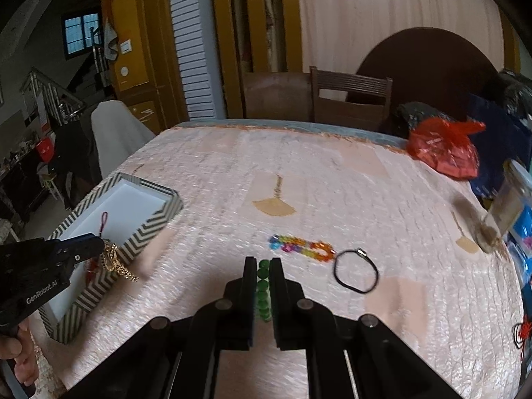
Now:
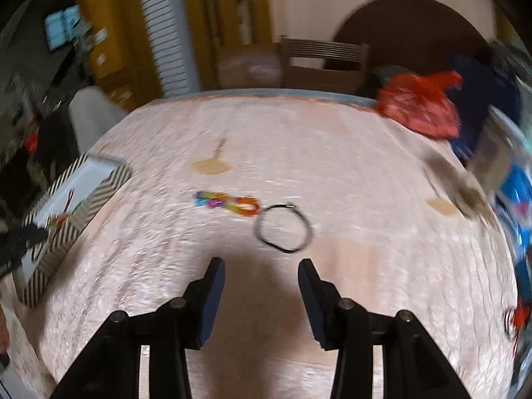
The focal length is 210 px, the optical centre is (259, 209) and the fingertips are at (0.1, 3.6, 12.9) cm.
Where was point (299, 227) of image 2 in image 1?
[369, 270]
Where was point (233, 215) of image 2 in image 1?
[309, 260]
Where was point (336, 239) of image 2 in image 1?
[397, 279]
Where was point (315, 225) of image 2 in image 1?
[380, 268]
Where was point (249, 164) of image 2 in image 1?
[312, 207]
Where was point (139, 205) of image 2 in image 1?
[202, 243]
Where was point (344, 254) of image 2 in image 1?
[404, 292]
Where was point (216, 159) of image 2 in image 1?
[278, 200]
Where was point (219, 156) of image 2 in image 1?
[280, 196]
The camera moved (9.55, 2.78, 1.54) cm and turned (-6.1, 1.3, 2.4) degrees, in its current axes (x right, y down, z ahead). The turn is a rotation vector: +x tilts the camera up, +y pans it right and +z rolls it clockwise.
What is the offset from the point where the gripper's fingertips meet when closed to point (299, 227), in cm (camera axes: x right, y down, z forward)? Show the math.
Same point in image 1: (369, 270)
Lens distortion: too large to triangulate
Estimated depth ≈ 23.8 cm
Right of the camera = (x - centre x) × depth / focal length = (299 - 259) × 23.8 / 210 = 4.5 cm
Down from the camera = (y - centre y) × depth / focal length = (227 - 209) × 23.8 / 210 = 2.0 cm
Offset = (right, down, depth) - fingertips = (4.5, 2.0, 23.8) - (0.1, 3.6, 12.9) = (4.4, -1.6, 10.9) cm
Is that point where the fingertips would close? no
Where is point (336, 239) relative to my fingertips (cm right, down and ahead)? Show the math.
Same point in image 1: (397, 279)
Lens distortion: too large to triangulate
Estimated depth ≈ 22.3 cm
Right of the camera ≈ 8.7 cm
Down from the camera ≈ 3.3 cm
Offset = (right, down, depth) - fingertips = (8.7, 3.3, 22.3) - (0.1, 3.6, 12.9) = (8.6, -0.3, 9.4) cm
Is that point where the fingertips would close? no
